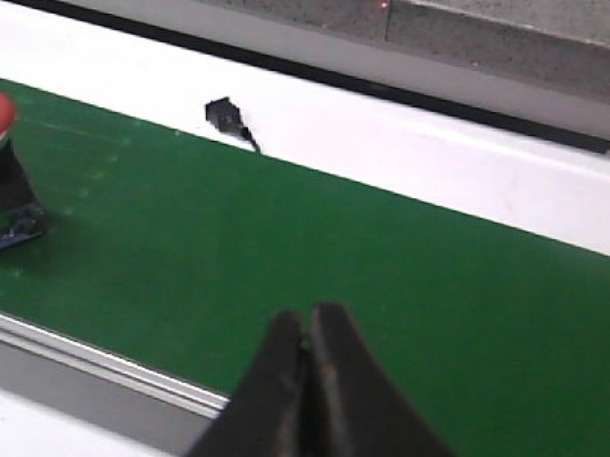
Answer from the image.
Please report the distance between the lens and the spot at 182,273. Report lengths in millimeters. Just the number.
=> 362
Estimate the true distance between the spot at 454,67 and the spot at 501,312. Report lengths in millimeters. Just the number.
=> 250
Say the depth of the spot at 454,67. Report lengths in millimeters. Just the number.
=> 552
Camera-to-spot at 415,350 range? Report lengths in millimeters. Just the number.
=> 343
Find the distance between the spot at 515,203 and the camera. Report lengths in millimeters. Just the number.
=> 514
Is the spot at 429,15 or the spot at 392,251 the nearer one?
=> spot at 392,251
